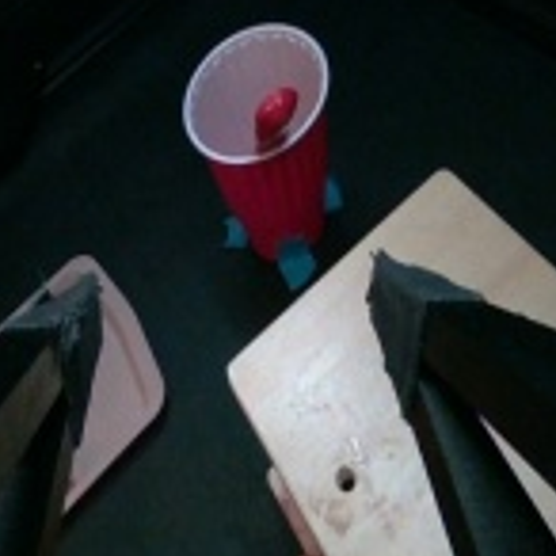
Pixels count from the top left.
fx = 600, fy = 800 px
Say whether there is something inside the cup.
Yes, there is a red object inside it.
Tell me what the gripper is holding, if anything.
The gripper doesn't appear to be holding anything; its jaws are open.
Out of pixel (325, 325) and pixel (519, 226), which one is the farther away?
It would be pixel (519, 226).
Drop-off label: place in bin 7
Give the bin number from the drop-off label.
Bin 7
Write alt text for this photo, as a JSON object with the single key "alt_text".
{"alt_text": "Open gripper jaws above a pale wooden board and a pink object, with a red cup standing on a dark surface."}
